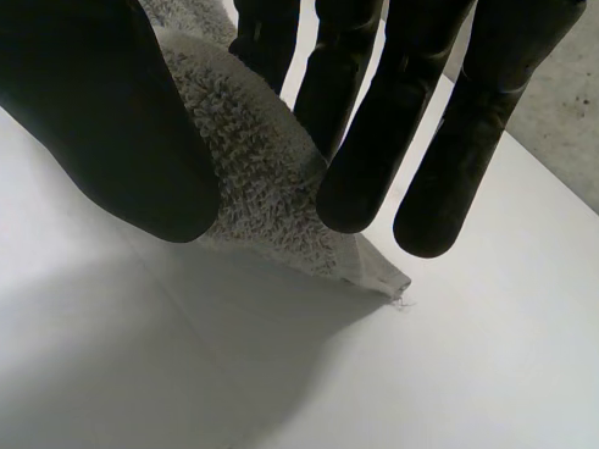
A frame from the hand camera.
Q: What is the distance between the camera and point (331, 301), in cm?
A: 30.9 cm
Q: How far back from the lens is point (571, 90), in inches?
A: 22.0 in
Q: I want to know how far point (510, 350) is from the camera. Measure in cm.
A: 35.8 cm
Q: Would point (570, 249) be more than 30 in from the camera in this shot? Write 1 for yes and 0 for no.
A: 0
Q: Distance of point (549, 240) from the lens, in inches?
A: 18.5 in
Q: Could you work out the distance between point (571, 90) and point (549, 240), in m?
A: 0.200 m
